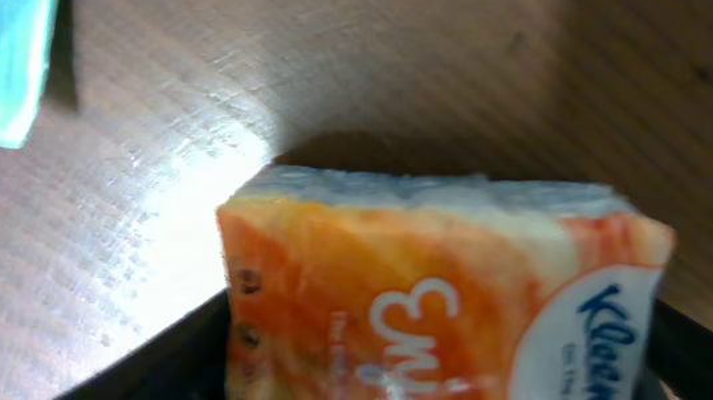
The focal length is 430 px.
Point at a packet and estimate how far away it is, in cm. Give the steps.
Position in the image: (428, 288)
Opposite edges: (231, 282), (656, 282)
Size in the image = 656 − 231 = 425 px
Actual size ≈ 6.6 cm
Depth = focal length × actual size / size in the image = 430 × 6.6 / 425 = 6.7 cm
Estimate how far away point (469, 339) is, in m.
0.064
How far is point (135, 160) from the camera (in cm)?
8.9
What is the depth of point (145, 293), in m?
0.096
